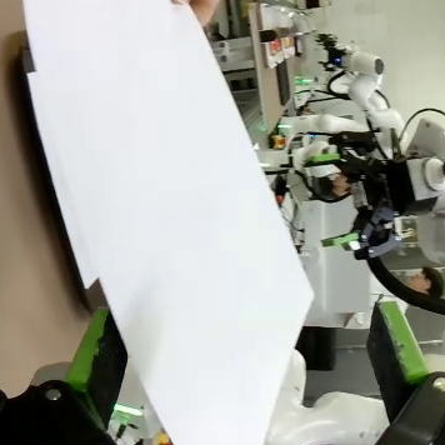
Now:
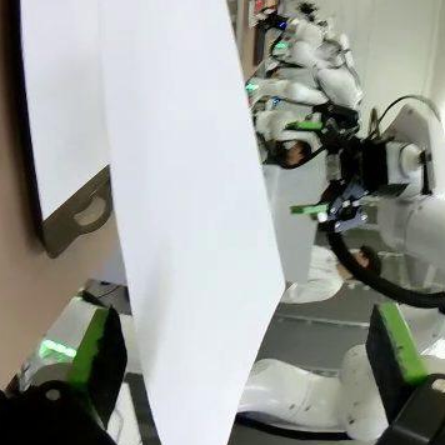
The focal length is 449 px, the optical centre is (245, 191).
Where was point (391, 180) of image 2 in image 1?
[419, 196]
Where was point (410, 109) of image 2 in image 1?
[427, 122]
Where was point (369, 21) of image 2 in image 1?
[389, 40]
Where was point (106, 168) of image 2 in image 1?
hidden
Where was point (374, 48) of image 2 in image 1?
[399, 65]
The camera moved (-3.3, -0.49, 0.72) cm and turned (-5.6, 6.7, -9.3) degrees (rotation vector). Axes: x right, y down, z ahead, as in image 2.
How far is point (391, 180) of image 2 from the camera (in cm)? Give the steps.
In image 1: (419, 196)
Lens distortion: too large to triangulate
Depth: about 51.0 cm
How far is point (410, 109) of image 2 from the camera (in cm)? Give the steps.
In image 1: (427, 122)
Lens distortion: too large to triangulate
Depth: about 54.6 cm
